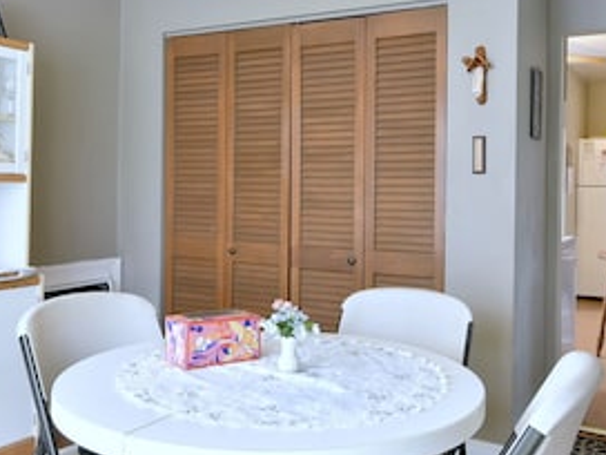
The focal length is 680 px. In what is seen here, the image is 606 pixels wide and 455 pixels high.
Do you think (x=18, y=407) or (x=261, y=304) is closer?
(x=18, y=407)

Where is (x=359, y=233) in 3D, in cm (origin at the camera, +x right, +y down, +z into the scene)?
(28, 2, 330)

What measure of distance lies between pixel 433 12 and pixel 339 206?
1.03m

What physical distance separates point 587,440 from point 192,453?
2.70 meters

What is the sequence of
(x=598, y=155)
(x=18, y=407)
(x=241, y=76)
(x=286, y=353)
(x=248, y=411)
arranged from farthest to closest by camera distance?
1. (x=598, y=155)
2. (x=241, y=76)
3. (x=18, y=407)
4. (x=286, y=353)
5. (x=248, y=411)

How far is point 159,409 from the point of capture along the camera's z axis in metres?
1.56

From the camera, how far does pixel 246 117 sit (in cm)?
361

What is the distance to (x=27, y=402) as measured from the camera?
10.2 feet

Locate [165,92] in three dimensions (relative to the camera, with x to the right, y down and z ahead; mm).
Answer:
(-782, -779, 3873)

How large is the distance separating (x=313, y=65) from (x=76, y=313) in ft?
5.71

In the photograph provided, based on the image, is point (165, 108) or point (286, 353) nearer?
point (286, 353)

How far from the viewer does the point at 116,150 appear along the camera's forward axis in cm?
404

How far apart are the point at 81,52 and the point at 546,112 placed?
2.54 metres

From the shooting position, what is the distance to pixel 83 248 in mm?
3874

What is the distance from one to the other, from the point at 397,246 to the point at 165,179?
4.86 ft

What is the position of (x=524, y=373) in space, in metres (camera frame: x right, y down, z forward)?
(1.02, 0.67, 3.11)

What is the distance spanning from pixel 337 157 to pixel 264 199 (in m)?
0.50

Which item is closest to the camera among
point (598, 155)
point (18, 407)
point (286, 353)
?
point (286, 353)

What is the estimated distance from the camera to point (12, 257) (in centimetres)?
320

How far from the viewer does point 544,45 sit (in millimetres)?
3384

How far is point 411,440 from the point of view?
1.38 metres

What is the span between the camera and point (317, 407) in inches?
61.8

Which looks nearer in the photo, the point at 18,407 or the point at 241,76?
the point at 18,407
